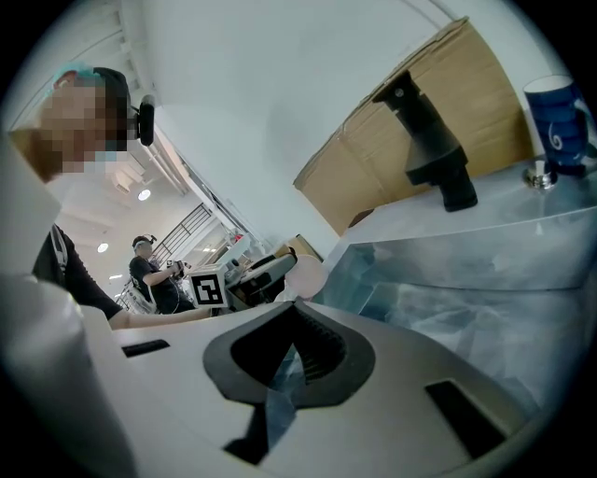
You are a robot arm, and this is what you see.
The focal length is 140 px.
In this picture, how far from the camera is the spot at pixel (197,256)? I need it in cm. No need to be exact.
578 cm.
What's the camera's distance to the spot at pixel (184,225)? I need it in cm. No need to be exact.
559 cm.
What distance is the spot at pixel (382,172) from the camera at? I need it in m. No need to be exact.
0.26 m.
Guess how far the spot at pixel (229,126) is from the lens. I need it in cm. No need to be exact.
53 cm.
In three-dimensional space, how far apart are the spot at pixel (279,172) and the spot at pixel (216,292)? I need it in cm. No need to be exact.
51 cm.
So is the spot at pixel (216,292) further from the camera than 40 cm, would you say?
No.
